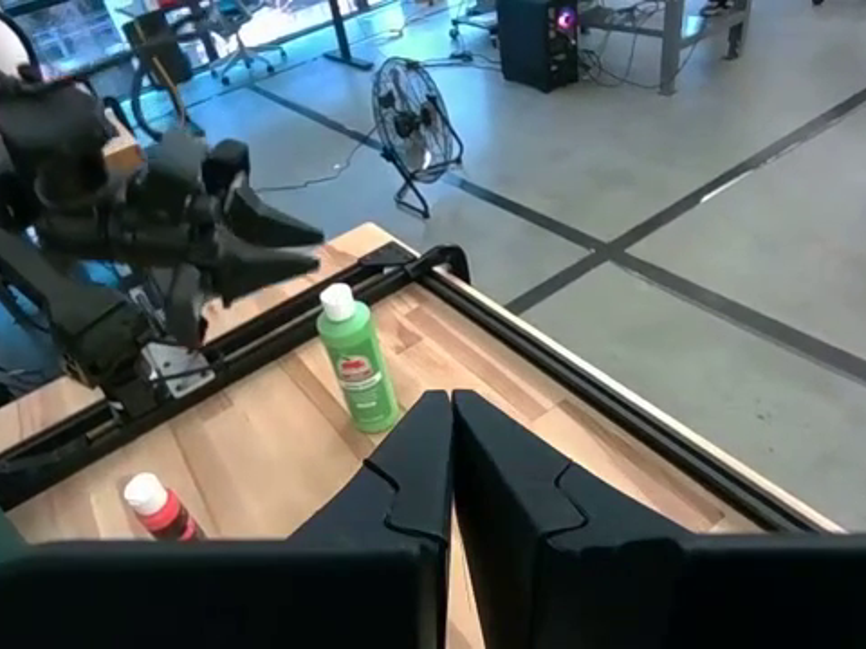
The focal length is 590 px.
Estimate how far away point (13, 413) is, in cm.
72.5
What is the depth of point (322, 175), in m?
3.200
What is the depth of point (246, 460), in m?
0.599
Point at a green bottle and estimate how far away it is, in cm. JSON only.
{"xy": [345, 323], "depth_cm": 51.9}
